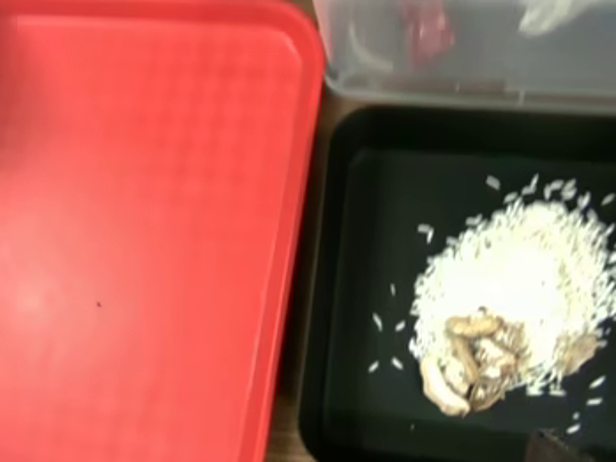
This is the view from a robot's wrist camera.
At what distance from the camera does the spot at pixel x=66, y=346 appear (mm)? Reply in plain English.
The distance between the lens and the spot at pixel x=66, y=346 is 331 mm.

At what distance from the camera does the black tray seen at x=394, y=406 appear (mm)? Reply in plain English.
The distance between the lens and the black tray seen at x=394, y=406 is 307 mm.

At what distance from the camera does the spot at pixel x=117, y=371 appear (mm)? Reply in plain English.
The distance between the lens and the spot at pixel x=117, y=371 is 325 mm.

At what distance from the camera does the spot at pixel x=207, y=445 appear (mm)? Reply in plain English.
The distance between the lens and the spot at pixel x=207, y=445 is 310 mm.

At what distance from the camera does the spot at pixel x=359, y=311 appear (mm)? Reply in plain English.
The distance between the lens and the spot at pixel x=359, y=311 is 320 mm.

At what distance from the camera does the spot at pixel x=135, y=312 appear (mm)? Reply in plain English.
The distance between the lens and the spot at pixel x=135, y=312 is 332 mm.

